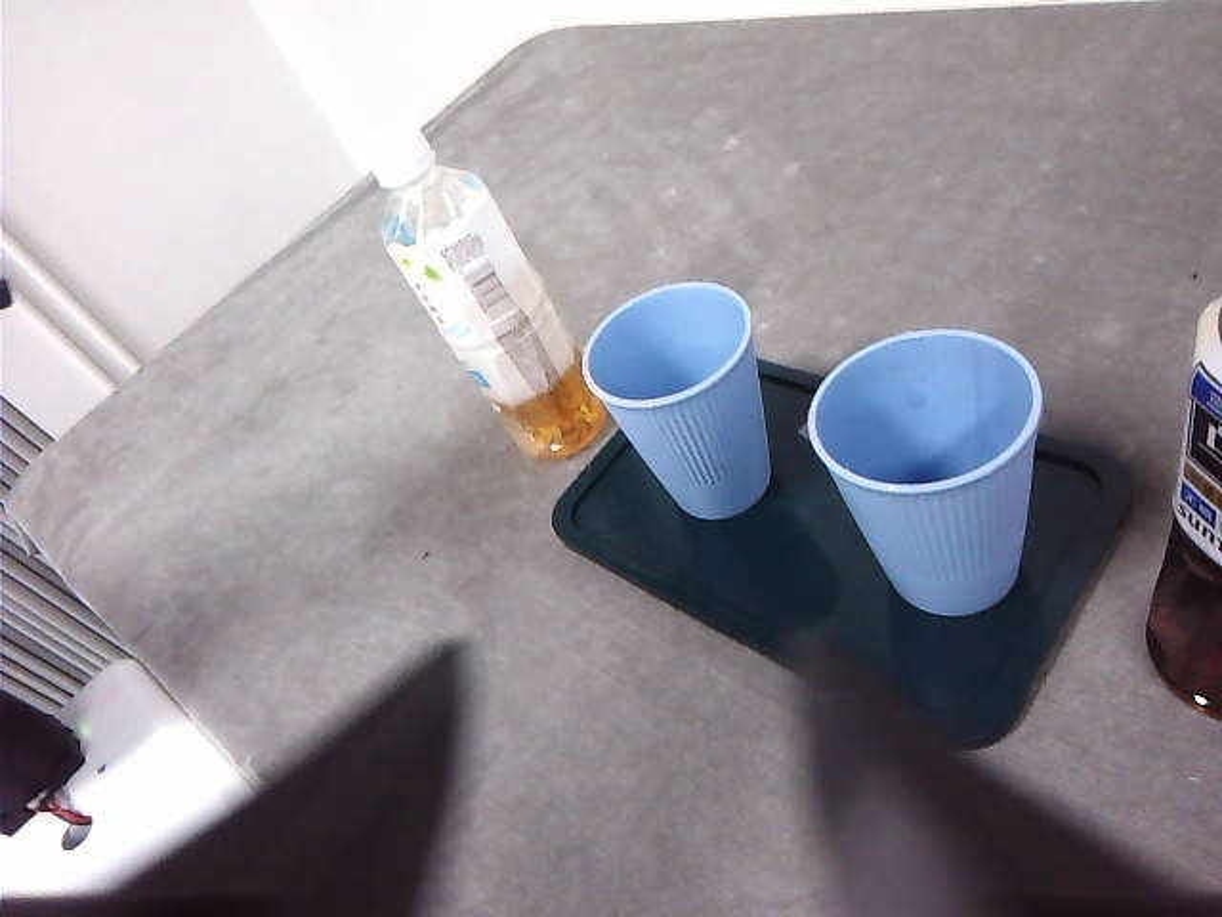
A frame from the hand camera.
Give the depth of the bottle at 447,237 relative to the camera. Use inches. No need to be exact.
17 inches
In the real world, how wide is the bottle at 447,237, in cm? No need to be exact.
6 centimeters
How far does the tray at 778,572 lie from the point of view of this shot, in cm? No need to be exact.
43 centimeters
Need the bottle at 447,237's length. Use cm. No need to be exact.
20 centimeters
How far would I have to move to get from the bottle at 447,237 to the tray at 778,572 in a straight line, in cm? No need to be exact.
23 centimeters
